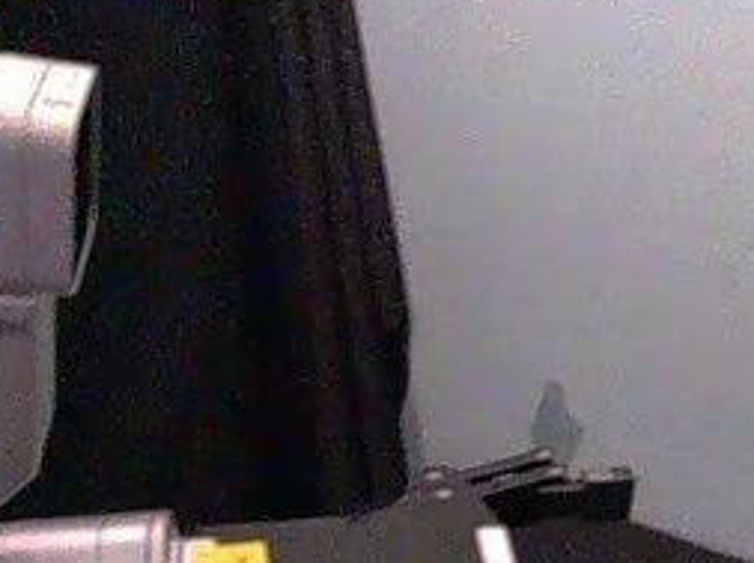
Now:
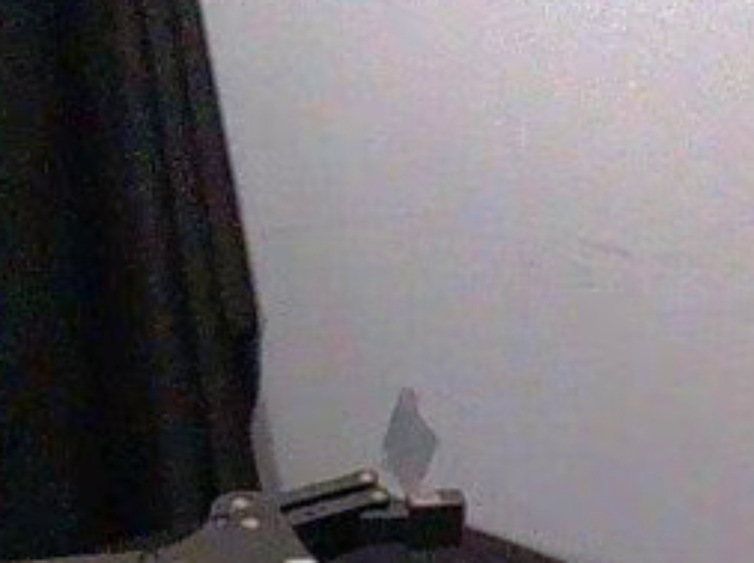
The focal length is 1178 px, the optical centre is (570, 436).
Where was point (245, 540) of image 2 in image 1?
[440, 508]
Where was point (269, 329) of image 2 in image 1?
[418, 324]
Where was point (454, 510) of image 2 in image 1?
[625, 486]
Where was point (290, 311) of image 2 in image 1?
[439, 309]
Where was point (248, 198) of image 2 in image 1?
[400, 201]
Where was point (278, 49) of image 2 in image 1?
[432, 60]
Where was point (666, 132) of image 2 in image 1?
out of view
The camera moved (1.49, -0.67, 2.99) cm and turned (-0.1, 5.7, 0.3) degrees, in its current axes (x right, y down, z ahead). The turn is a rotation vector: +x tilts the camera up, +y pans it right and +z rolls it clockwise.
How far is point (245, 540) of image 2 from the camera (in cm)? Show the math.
Same point in image 1: (440, 508)
Lens distortion: small
With the camera's turn undone = (440, 508) rotated by (0.1, -5.7, -0.3) degrees = (320, 508)
Disparity in x = 320 - 245 = 75 px
Pixels from centre = 320 - 570 = -250 px
Depth = (focal length * move right - pixels from centre * move ahead) / disparity = (1178 * 1.49 - (-250) * 2.99) / 75 = (1755.22 - (-747.5)) / 75 = 2502.72 / 75 = 33.4 cm
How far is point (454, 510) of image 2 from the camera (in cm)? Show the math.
Same point in image 1: (625, 486)
Lens distortion: small
With the camera's turn undone = (625, 486) rotated by (0.1, -5.7, -0.3) degrees = (508, 484)
Disparity in x = 508 - 454 = 54 px
Pixels from centre = 508 - 570 = -62 px
Depth = (focal length * move right - pixels from centre * move ahead) / disparity = (1178 * 1.49 - (-62) * 2.99) / 54 = (1755.22 - (-185.38)) / 54 = 1940.6 / 54 = 35.9 cm
